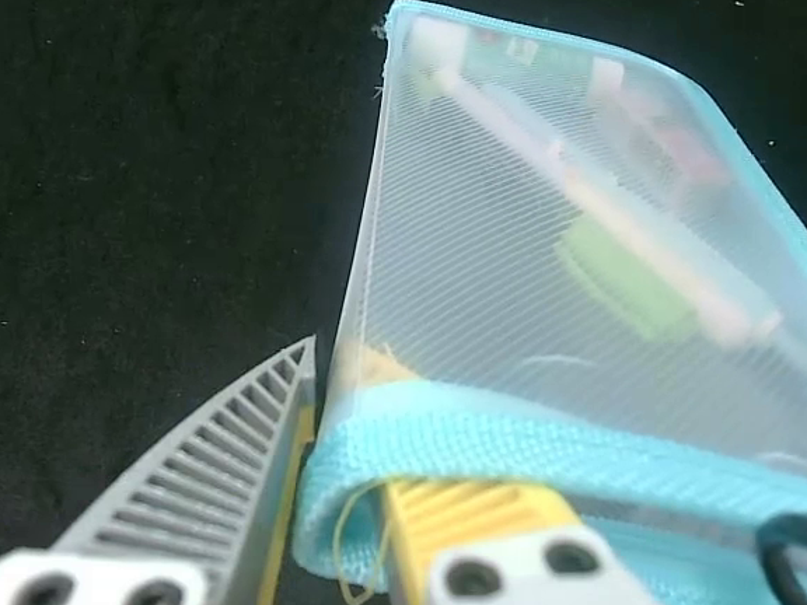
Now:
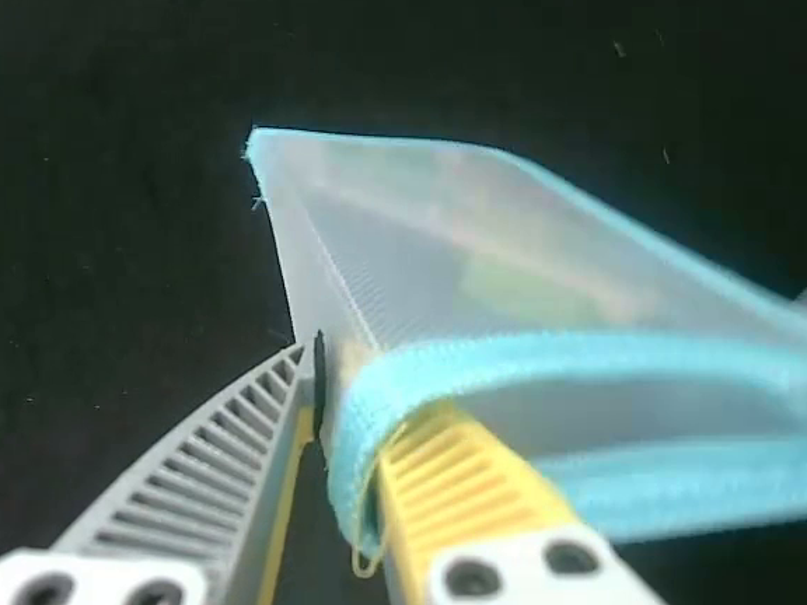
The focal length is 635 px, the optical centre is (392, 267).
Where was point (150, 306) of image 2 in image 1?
[170, 209]
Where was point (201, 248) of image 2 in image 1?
[236, 152]
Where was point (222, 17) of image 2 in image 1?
out of view
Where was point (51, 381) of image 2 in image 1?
[46, 277]
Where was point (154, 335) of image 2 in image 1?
[171, 244]
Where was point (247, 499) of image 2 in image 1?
on the gripper
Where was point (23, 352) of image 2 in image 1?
[17, 238]
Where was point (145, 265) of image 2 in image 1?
[169, 161]
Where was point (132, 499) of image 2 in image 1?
on the gripper
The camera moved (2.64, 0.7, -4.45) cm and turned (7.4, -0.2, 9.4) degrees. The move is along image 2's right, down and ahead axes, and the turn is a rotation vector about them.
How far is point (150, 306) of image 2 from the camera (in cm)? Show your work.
Same point in image 1: (170, 209)
Lens distortion: small
Corrected for the turn = (170, 209) rotated by (-7.4, 0.2, -9.4) degrees = (173, 328)
Disparity in x = 173 - 150 = 23 px
Pixels from centre = 173 - 392 = -219 px
Depth = (focal length * move right - pixels from centre * move ahead) / disparity = (635 * 2.64 - (-219) * (-4.45)) / 23 = (1676.4 - 974.55) / 23 = 701.85 / 23 = 30.5 cm
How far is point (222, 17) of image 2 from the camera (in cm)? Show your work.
Same point in image 1: out of view, so can't triangulate
Estimated depth ≈ 33.4 cm
